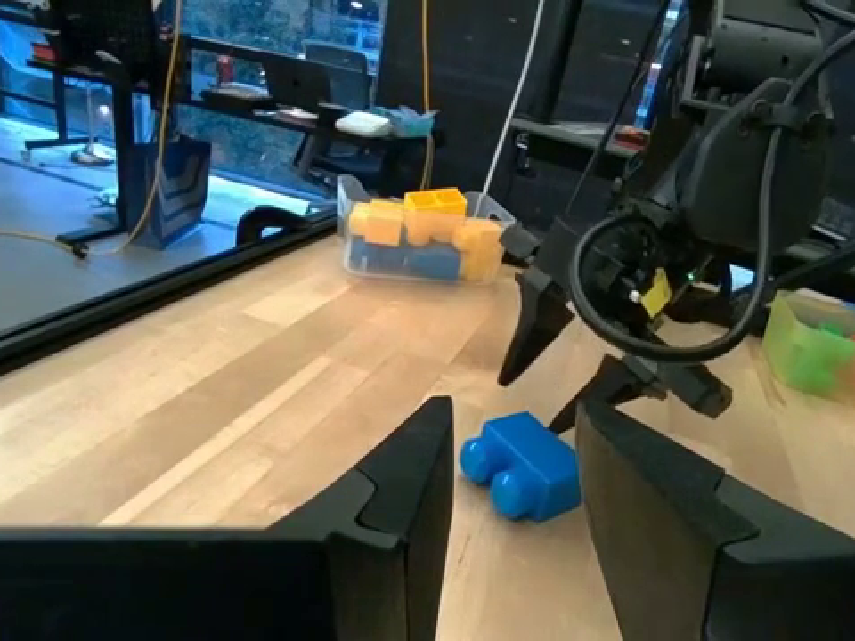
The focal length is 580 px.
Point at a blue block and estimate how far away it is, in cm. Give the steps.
Position in the image: (521, 460)
Endpoints: (484, 425), (564, 511)
Size in the image = sqrt((564 - 484)^2 + (511 - 425)^2) = 117 px
Actual size ≈ 6.9 cm
Depth = focal length * actual size / size in the image = 580 * 6.9 / 117 = 34.2 cm
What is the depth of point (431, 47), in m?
3.036
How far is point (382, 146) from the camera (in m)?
2.313
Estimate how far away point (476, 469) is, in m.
0.355
